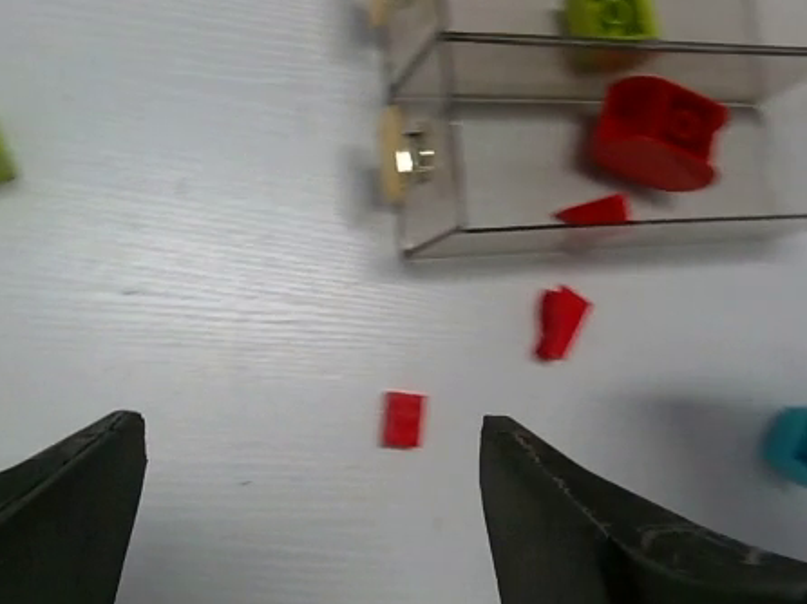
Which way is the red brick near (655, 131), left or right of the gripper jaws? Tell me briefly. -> I'm going with right.
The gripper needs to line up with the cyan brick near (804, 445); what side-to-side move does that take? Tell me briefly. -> Estimate: 244 millimeters to the right.
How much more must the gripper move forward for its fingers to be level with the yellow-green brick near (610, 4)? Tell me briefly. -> Around 273 millimeters forward.
